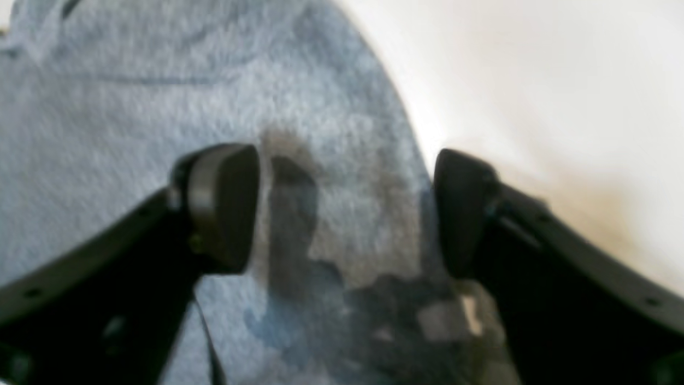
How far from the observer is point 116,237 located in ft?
0.199

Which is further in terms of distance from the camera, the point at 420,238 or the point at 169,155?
the point at 169,155

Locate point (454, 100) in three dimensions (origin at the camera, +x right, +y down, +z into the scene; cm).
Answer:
(3.9, -3.2, 10.4)

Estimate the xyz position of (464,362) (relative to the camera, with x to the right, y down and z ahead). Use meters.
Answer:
(0.042, 0.058, 0.101)

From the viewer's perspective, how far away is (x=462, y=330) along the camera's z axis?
9.6 centimetres

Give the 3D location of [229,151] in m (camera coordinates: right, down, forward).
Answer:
(-0.032, -0.012, 0.084)

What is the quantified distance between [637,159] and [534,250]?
0.061m

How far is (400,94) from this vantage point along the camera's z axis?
109mm

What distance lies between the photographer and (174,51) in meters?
0.128

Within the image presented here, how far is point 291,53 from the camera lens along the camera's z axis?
10.8 cm

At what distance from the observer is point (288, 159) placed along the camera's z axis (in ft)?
0.368

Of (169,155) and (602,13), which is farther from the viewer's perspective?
(169,155)

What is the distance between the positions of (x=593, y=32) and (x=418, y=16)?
0.053 metres

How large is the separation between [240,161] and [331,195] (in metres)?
0.034

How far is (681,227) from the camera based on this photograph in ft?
0.283

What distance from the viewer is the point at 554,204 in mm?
97

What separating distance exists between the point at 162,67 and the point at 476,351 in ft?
0.552

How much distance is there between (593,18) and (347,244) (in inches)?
4.07

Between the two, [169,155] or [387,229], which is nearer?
[387,229]

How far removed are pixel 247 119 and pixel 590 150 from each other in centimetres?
11.9

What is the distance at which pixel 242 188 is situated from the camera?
8.8 cm
